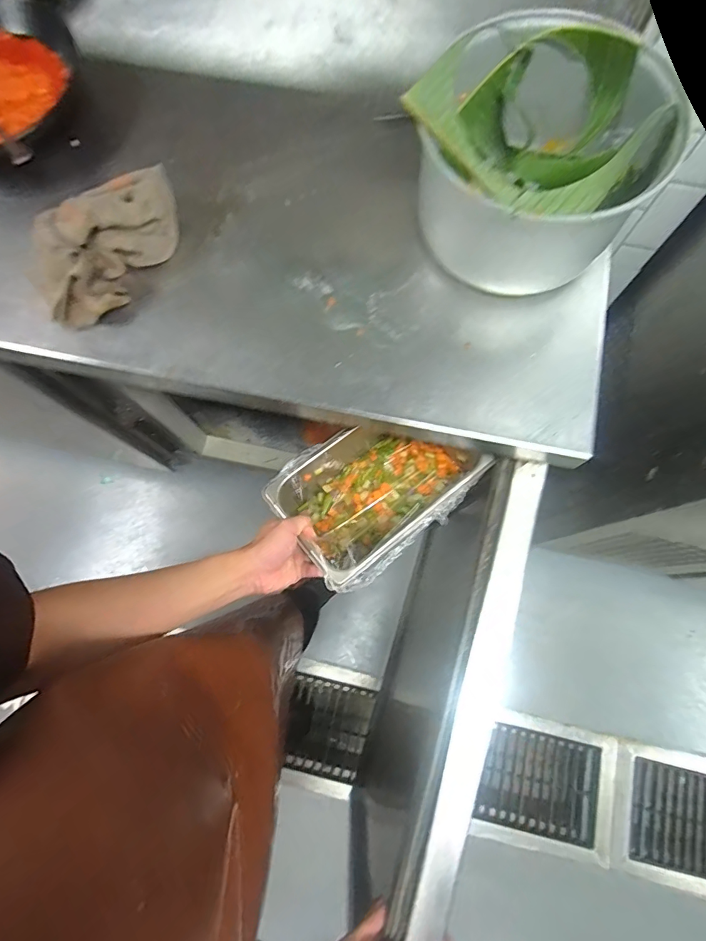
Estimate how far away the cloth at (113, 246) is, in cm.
48.4
